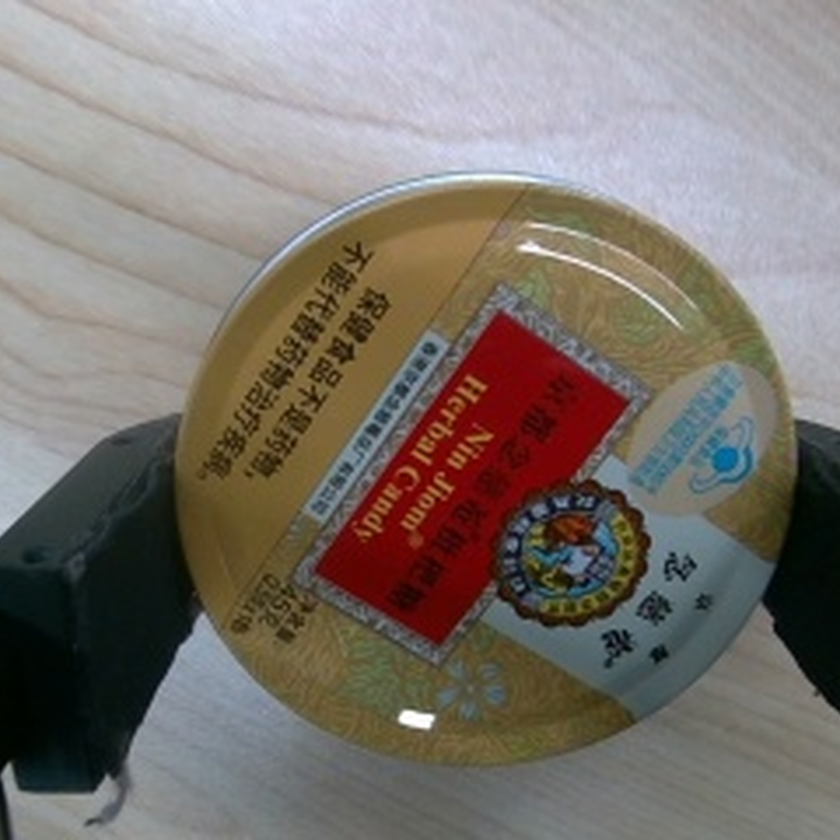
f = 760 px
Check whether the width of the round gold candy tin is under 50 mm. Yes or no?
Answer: no
